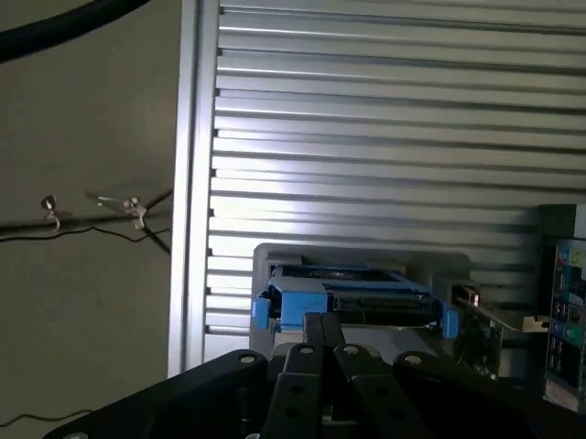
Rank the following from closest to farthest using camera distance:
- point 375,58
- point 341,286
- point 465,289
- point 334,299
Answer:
point 334,299 < point 341,286 < point 465,289 < point 375,58

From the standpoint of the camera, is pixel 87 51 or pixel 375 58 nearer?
pixel 375 58

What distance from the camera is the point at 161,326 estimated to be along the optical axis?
4.002 ft

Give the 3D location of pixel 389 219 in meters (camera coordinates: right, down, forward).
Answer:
(0.098, -0.004, 0.365)

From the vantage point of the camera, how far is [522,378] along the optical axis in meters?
0.370

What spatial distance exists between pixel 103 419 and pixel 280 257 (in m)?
0.259

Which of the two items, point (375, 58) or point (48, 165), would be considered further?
point (48, 165)

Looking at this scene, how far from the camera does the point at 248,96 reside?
0.363 metres

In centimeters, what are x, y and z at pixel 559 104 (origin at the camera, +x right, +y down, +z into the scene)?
(26.9, -12.0, 35.9)

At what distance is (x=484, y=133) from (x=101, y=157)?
121.4 centimetres

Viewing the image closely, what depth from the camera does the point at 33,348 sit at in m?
1.246

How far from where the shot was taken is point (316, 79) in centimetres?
35.9

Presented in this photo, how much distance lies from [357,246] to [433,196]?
0.092 m

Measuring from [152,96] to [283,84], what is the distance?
1.010 meters

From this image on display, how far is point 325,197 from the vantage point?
36.4 centimetres

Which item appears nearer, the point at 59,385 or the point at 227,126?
the point at 227,126

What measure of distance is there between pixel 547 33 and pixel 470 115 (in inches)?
4.33

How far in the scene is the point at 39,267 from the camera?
1235 millimetres

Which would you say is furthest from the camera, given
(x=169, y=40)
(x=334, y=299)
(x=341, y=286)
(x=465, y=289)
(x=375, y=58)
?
(x=169, y=40)

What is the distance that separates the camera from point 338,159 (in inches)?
14.27

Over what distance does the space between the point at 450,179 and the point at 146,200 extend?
1.072m

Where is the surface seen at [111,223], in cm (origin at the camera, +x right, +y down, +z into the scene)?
(-61.7, 0.1, 121.8)

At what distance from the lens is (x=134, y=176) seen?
1.215 metres
